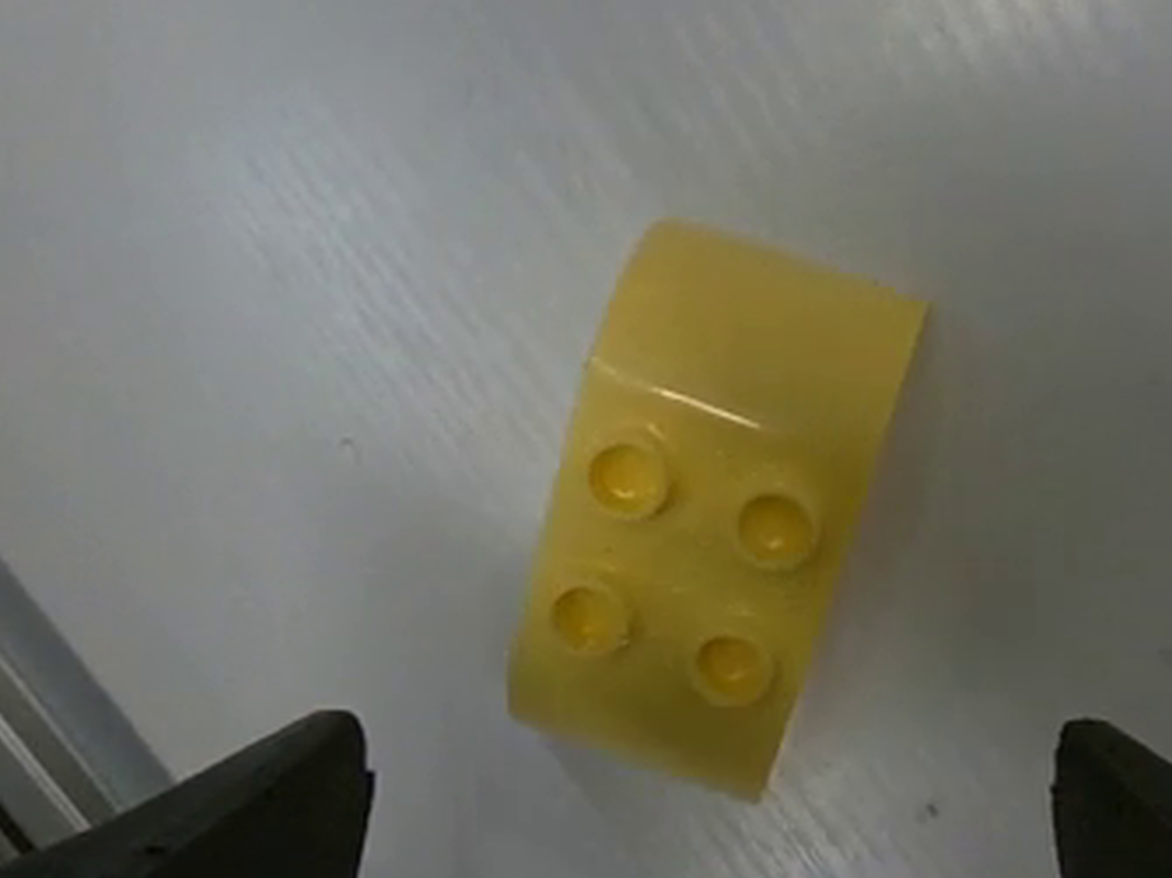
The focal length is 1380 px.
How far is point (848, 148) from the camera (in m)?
0.148
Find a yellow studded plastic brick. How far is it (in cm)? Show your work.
Location: (711, 564)
Edges: (618, 748), (786, 255)
Size in the image = sqrt((786 - 618)^2 + (748 - 255)^2) = 521 px
Real size ≈ 5.7 cm
Distance from the camera = focal length * real size / size in the image = 1380 * 5.7 / 521 = 15.1 cm
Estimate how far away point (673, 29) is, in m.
0.147
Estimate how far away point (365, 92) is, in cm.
15.5
